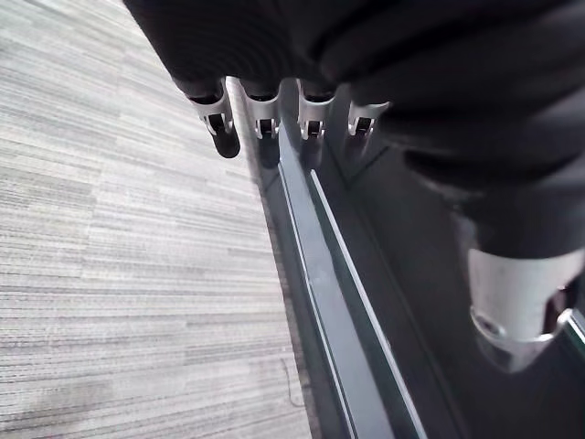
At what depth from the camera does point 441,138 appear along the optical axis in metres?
0.064

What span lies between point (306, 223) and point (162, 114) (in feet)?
1.861

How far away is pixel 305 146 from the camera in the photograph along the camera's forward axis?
0.162m

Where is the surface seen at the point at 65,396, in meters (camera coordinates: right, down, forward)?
(-0.356, 0.256, 0.411)

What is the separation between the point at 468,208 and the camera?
0.245ft

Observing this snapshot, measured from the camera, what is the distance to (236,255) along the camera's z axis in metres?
0.733

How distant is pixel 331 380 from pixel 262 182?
640mm

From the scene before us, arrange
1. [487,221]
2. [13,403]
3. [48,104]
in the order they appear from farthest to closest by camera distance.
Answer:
[48,104] > [13,403] > [487,221]

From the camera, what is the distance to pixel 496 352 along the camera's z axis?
0.102 metres

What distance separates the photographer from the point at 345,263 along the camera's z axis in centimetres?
76.5

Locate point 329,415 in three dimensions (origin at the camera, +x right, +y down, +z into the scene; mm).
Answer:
(57, 382, 562)

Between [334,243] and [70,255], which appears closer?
[70,255]

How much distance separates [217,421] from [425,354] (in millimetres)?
526

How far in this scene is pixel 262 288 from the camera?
2.376 ft

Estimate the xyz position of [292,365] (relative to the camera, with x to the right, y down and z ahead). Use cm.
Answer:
(-2.2, 32.5, 65.0)

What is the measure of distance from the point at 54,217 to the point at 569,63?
731 mm

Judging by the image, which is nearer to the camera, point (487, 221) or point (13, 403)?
point (487, 221)

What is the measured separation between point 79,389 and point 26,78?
74.0cm

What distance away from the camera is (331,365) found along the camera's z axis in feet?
1.862

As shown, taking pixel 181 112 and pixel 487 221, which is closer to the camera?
pixel 487 221

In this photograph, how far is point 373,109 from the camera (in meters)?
0.119

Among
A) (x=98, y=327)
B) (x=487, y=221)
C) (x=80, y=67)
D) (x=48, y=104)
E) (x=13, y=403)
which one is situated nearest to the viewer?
(x=487, y=221)

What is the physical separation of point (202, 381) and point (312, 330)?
9.75 inches
